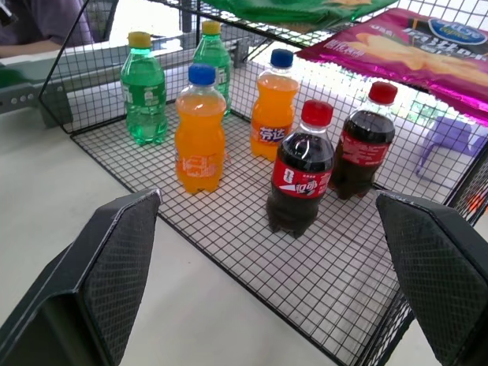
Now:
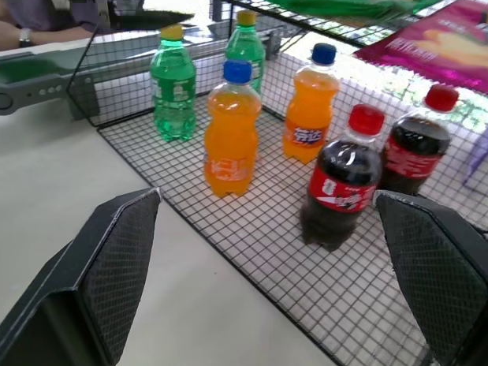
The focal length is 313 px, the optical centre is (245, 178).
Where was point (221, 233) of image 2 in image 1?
[193, 227]
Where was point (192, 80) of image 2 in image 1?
[162, 86]
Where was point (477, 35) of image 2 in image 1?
[402, 38]
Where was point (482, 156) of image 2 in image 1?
[430, 147]
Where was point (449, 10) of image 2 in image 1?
[382, 17]
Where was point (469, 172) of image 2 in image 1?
[420, 162]
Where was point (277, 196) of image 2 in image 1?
[246, 190]
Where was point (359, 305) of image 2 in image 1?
[323, 283]
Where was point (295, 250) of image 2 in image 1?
[263, 238]
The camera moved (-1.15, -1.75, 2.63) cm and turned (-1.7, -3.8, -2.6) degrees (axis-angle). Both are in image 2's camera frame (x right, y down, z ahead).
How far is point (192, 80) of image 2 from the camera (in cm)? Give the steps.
Same point in image 1: (162, 86)
Lens distortion: small
Corrected for the turn = (162, 86) rotated by (1.7, 3.8, 2.6) degrees = (188, 74)
Shift in y = 74 - 80 = -6 px, too small to triangulate
Depth ~ 40.9 cm
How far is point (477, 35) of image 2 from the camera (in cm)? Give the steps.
Same point in image 1: (402, 38)
Lens distortion: small
Corrected for the turn = (402, 38) rotated by (1.7, 3.8, 2.6) degrees = (438, 29)
Shift in x = 438 - 477 = -39 px
Pixels from centre = 438 - 245 = 193 px
Depth = (focal length * move right - pixels from centre * move ahead) / shift = (313 * (-1.15) - 193 * 2.63) / (-39) = (-359.95 - 507.59) / (-39) = -867.54 / (-39) = 22.2 cm
